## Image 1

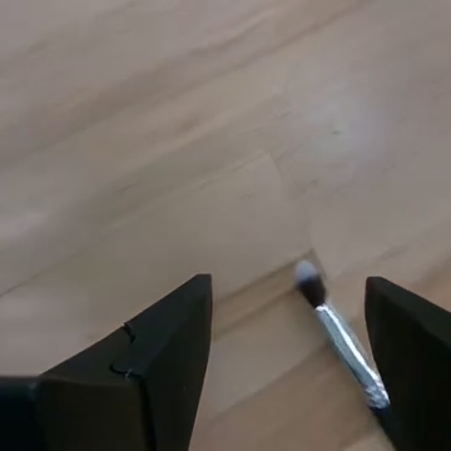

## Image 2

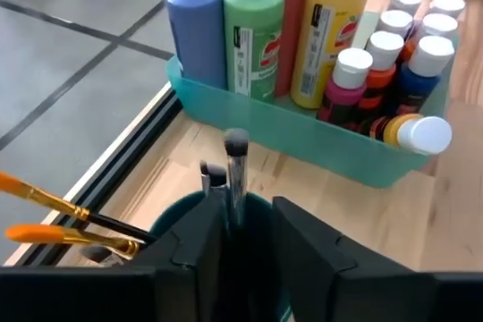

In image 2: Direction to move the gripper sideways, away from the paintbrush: right.
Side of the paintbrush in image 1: right.
